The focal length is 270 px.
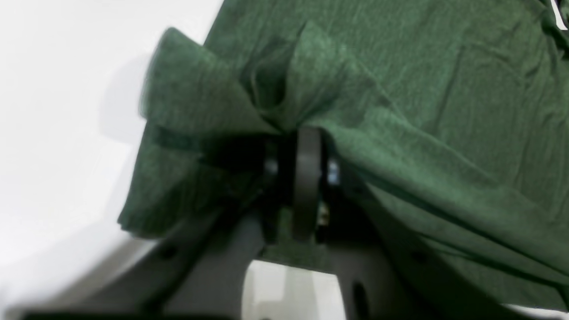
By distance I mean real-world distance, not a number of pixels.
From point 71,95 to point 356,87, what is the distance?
0.12m

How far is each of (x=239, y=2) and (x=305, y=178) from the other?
0.10m

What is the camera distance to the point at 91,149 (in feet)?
0.34

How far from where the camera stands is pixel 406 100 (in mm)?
184

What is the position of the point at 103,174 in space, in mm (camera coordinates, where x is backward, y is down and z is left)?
(-106, 5, 68)

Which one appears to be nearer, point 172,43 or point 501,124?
point 172,43

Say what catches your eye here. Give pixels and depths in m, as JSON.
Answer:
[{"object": "shirt", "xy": [450, 108], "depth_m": 0.207}]

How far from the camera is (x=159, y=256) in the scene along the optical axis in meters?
0.06

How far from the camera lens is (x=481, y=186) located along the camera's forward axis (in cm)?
19.3

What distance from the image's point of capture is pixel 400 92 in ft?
0.60

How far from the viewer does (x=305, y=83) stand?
0.417 feet

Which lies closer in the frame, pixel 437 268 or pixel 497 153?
pixel 437 268

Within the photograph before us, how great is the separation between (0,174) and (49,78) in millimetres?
36

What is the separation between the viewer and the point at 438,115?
19.9 centimetres

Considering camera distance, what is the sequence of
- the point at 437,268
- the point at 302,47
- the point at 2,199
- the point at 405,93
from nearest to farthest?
the point at 437,268 → the point at 2,199 → the point at 302,47 → the point at 405,93

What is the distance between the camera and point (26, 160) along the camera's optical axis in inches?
3.79

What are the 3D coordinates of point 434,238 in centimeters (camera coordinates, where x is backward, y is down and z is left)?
(-16.8, 5.0, -9.6)

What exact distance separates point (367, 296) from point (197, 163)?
0.08m
